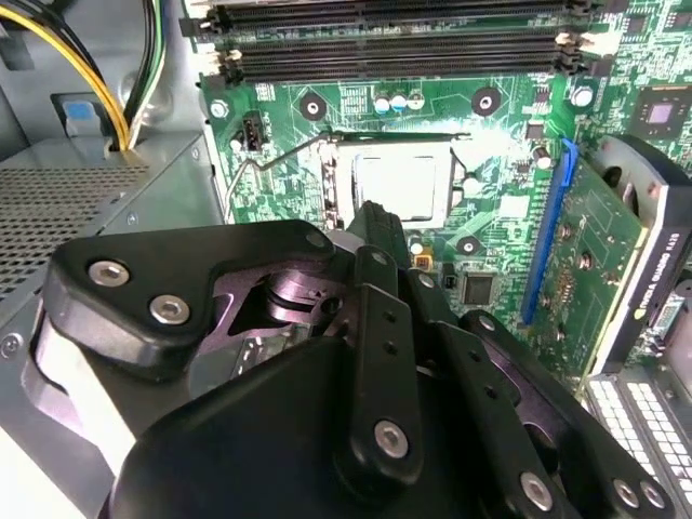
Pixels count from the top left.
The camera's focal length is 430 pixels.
Does the camera see the point at 457,36 from a shorter distance than the point at 659,271? (yes/no)
=> No.
The point at 342,34 and the point at 20,103: which one is nearer to the camera?
=> Depth-wise, of the point at 342,34 and the point at 20,103, the nearer is the point at 342,34.
Compute the depth of the point at 344,142 in camera coordinates. [m]
=> The point at 344,142 is at a depth of 0.196m.
How far is the point at 184,78 from me, looking through this camera in m?
=> The point at 184,78 lies at roughly 0.199m from the camera.
